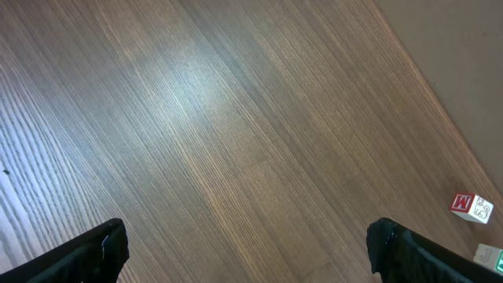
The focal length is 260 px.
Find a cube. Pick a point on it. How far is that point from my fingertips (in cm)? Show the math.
Where the fingertips would meet: at (250, 232), depth ≈ 9.5 cm
Cube: at (470, 207), depth ≈ 34.8 cm
Ahead = object depth − fingertip depth = 34.8 − 9.5 = 25.3 cm
Right of the fingertips ≈ 30.1 cm
Down from the fingertips ≈ 5.6 cm
Total distance = √(ahead² + right² + down²) = √(25.3² + 30.1² + 5.6²) = 39.7 cm
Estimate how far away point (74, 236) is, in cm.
31.3
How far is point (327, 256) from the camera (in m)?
0.35
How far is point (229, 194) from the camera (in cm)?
34.2
